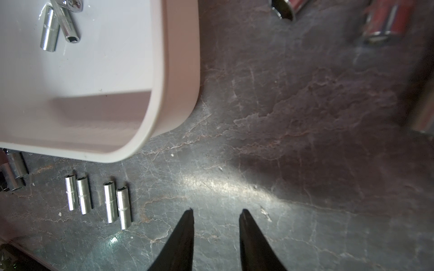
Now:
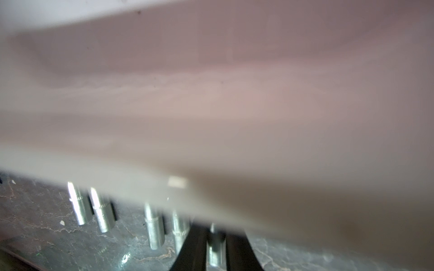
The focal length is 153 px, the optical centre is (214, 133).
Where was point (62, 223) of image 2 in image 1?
[60, 214]
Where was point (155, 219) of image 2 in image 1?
[111, 201]
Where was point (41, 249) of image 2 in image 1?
[42, 240]
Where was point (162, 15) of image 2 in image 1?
[115, 97]
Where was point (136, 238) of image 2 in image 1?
[103, 221]
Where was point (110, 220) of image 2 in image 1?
[88, 206]
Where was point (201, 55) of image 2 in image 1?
[129, 115]
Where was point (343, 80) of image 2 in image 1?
[179, 128]
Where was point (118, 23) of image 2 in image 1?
[98, 99]
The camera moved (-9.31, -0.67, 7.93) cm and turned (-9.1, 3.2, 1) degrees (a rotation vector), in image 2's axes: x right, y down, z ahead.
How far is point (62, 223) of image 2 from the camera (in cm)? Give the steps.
In image 1: (60, 214)
Lens distortion: small, but non-square pixels can throw off triangulation
Depth ≈ 17.5 cm
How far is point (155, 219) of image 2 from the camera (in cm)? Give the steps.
In image 1: (111, 201)
Lens distortion: small, but non-square pixels can throw off triangulation
Depth ≈ 11.0 cm
